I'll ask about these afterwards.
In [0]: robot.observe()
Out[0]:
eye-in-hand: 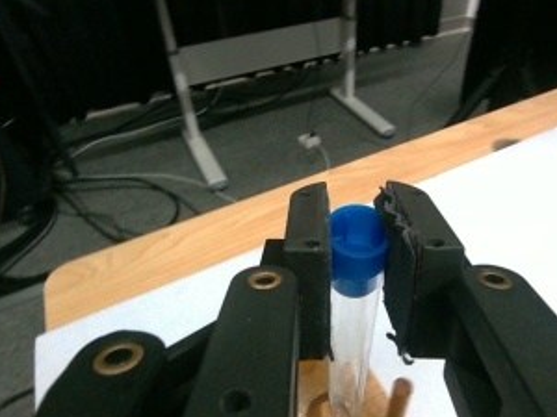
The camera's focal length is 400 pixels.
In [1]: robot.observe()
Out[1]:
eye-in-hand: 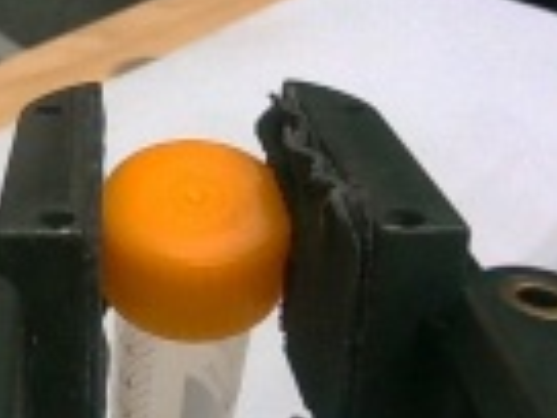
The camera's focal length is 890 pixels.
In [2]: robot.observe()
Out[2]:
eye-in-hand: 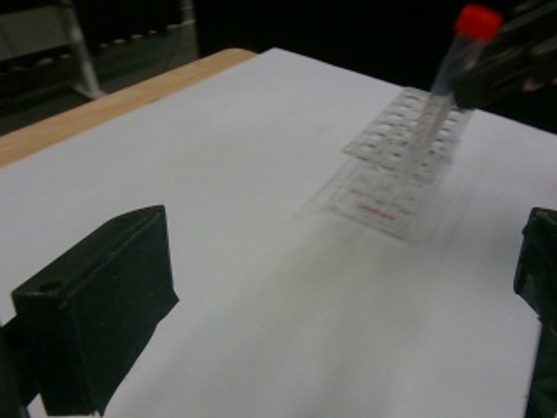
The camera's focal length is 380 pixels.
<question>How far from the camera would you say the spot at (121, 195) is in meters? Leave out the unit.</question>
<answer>0.38</answer>
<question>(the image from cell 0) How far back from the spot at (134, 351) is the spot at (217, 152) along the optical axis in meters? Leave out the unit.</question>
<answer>1.62</answer>
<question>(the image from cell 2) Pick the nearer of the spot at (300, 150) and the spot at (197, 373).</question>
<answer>spot at (197, 373)</answer>
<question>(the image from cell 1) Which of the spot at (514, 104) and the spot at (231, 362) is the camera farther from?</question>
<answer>spot at (514, 104)</answer>
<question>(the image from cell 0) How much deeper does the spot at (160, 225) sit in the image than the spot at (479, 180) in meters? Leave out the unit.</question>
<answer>0.95</answer>
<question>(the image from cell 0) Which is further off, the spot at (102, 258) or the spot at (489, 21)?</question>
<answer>spot at (489, 21)</answer>
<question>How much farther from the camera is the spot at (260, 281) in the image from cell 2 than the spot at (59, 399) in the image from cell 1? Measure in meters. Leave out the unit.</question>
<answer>0.23</answer>
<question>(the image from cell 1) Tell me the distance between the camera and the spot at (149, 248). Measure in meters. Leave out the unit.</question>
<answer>0.09</answer>
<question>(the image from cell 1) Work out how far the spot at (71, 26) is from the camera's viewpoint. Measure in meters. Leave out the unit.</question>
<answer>1.89</answer>
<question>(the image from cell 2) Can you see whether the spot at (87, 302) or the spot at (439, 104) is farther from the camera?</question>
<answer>spot at (439, 104)</answer>
